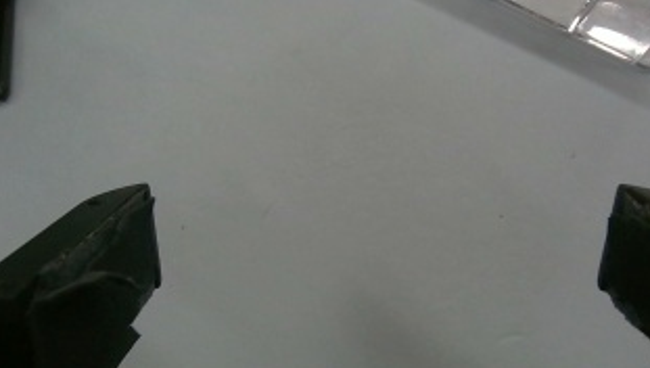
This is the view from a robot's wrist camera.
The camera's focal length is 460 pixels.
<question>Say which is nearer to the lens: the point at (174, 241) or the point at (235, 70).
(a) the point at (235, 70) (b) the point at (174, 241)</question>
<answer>(b)</answer>
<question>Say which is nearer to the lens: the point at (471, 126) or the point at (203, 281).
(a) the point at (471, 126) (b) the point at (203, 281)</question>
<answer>(b)</answer>
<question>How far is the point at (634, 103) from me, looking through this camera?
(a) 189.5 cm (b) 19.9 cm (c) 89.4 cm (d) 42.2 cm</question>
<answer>(b)</answer>
